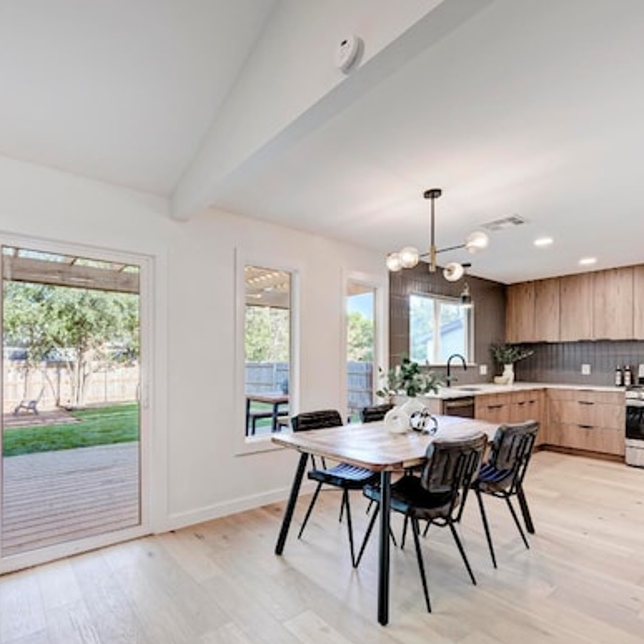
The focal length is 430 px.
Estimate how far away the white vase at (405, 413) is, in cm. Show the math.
Opposite edges: (388, 430), (421, 400)
Real size ≈ 30.1 cm
Size in pixels = √((421 - 388)² + (430 - 400)²) = 45 px
Distance from the camera = focal length · real size / size in pixels = 430 · 30.1 / 45 = 287.6 cm
